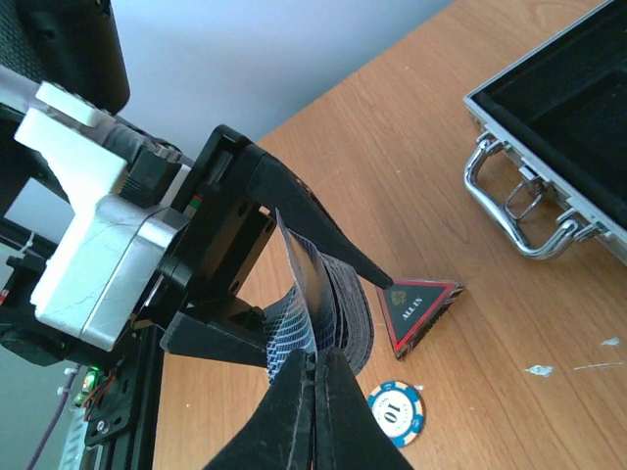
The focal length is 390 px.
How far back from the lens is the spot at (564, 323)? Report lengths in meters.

0.220 m

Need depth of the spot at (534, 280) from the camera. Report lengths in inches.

9.5 in

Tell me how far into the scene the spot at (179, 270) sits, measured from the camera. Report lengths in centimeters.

16.6 cm

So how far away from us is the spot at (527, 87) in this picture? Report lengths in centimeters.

30.0 cm

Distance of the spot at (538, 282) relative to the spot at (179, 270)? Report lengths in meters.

0.214 m

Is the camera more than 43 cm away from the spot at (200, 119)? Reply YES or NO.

YES

